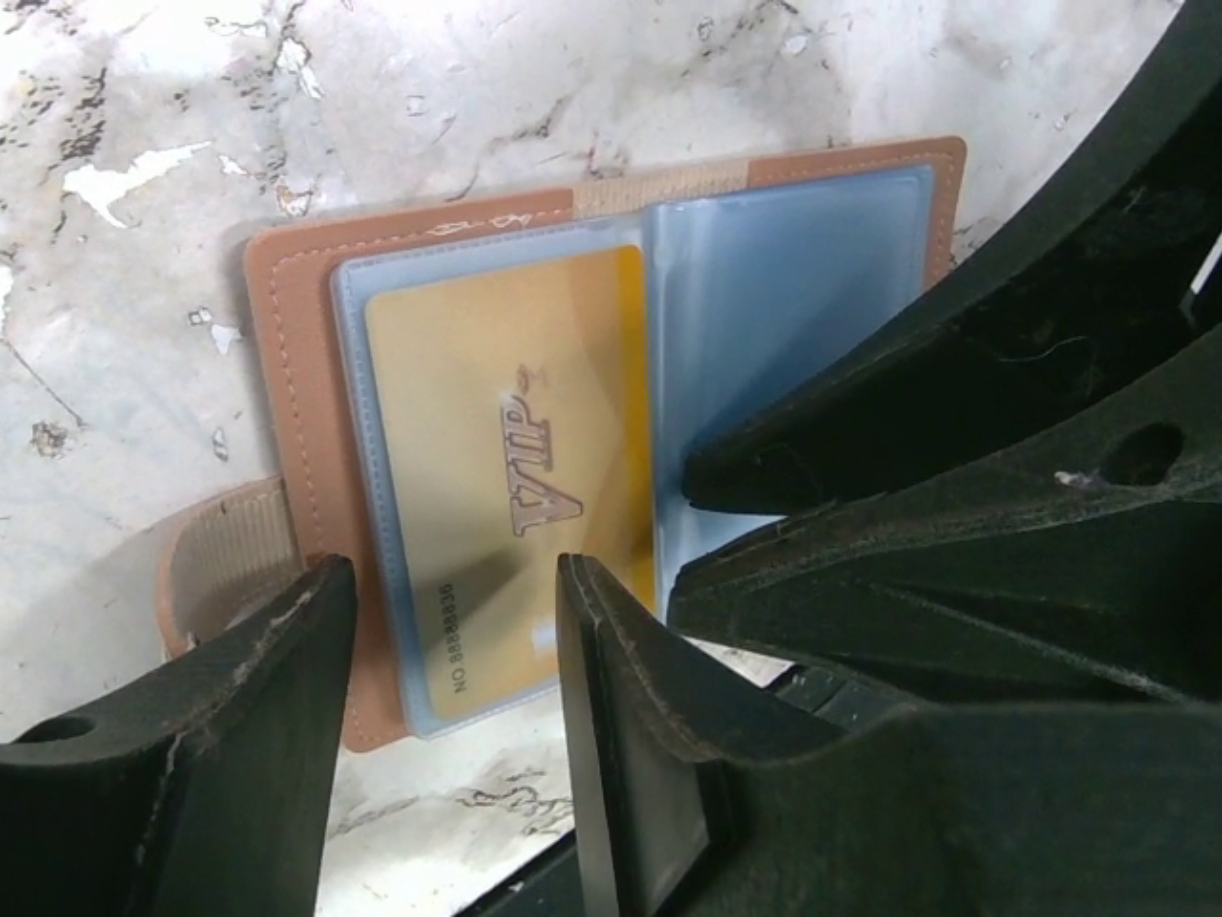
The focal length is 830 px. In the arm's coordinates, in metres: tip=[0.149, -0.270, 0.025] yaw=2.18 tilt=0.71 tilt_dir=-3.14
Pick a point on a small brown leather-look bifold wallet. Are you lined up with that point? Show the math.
Small brown leather-look bifold wallet: at (296, 253)
Spot straight below the gripper: (447, 562)
Error right in the image ≈ -0.024 m
Error up in the image ≈ 0.055 m
Image right, in the arm's axes = (cos(yaw), sin(yaw)) = (cos(2.18), sin(2.18)) = (-0.572, 0.820)
Image up, in the arm's axes = (-sin(yaw), cos(yaw)) = (-0.820, -0.572)
Move = error right × image right + error up × image up = -0.024 × (-0.572, 0.820) + 0.055 × (-0.820, -0.572) = (-0.031, -0.051) m
New position = tip + move = (0.149, -0.270) + (-0.031, -0.051) = (0.118, -0.321) m
Distance to move = √((-0.031)² + (-0.051)²) = 0.060 m
Lined up (within 0.02 m)? 0.060 ≥ 0.02, so no
